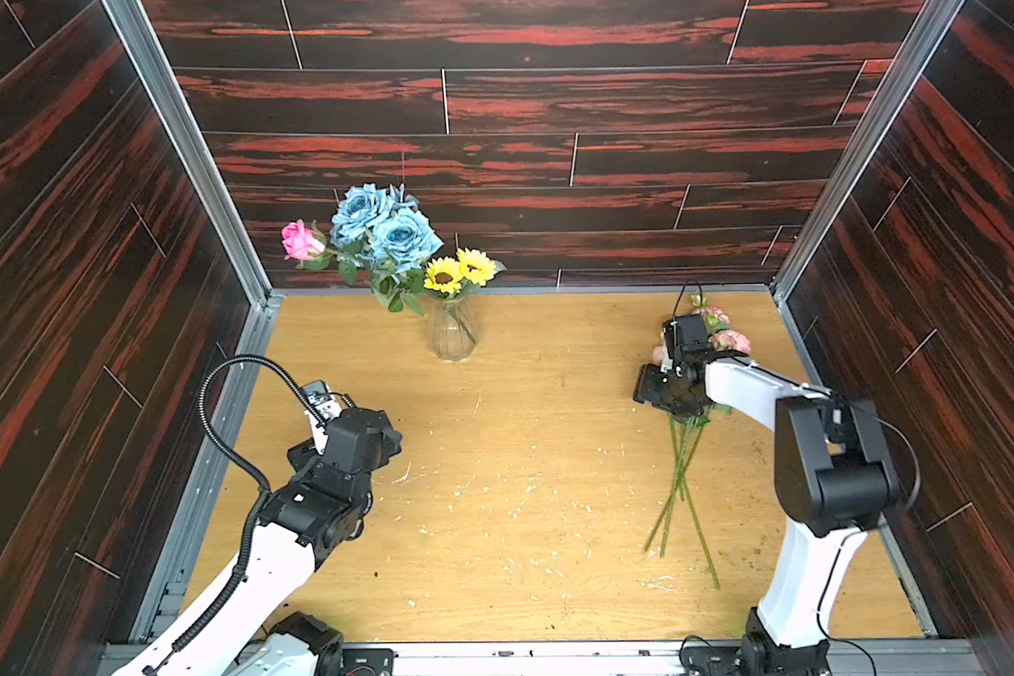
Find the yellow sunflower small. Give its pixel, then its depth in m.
(477, 266), 0.960 m
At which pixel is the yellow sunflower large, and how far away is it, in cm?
(442, 274), 97.4 cm
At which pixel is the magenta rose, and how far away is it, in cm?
(300, 242), 74.4 cm
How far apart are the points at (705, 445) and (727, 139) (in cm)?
54.9
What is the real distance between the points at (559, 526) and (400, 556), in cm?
26.0
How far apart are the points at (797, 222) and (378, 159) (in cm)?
85.1
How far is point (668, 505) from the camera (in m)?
0.91
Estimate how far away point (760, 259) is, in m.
1.20
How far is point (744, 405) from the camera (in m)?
0.66
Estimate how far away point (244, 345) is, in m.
1.19
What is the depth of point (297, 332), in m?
1.16
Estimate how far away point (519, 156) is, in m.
0.98
